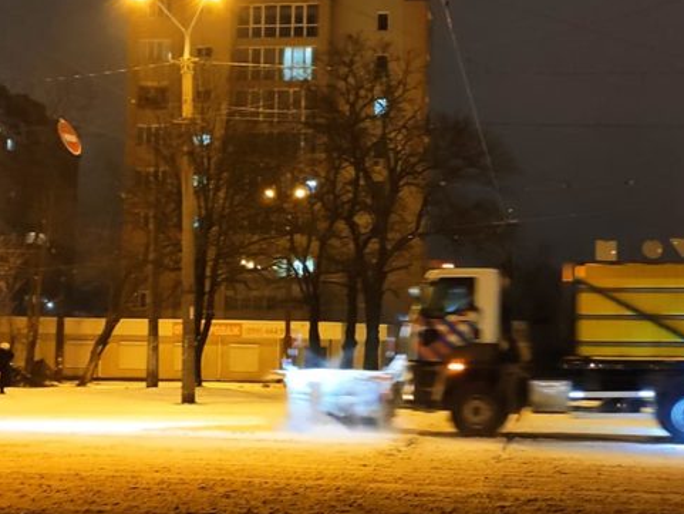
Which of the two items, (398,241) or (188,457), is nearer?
(188,457)

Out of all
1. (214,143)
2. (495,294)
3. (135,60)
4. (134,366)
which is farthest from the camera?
(135,60)

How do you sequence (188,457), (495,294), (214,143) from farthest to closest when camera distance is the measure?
(214,143)
(495,294)
(188,457)

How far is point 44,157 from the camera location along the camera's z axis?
49940 mm

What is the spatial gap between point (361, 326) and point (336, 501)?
44067 mm

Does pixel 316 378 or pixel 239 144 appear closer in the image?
pixel 316 378

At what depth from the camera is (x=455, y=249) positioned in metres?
43.7

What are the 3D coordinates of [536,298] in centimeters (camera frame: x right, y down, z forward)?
(341, 72, 2067)

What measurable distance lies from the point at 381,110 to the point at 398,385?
2217 centimetres

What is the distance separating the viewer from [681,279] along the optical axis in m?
19.9

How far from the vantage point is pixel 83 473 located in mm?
14794

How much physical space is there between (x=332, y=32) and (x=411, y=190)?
126 feet

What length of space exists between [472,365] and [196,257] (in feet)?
64.3

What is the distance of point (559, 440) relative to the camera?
20.6m

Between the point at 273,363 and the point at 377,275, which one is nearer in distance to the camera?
the point at 377,275

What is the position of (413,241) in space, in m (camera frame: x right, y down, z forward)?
(2.63, -0.57, 43.84)

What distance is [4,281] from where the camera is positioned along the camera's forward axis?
41.9 m

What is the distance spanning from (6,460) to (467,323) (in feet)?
26.9

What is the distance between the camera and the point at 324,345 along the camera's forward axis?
51032mm

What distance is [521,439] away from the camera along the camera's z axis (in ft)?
67.8

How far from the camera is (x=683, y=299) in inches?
782

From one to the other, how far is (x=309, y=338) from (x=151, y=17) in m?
37.0

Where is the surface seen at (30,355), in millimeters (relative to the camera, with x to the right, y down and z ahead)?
(-10908, 3454, 41940)
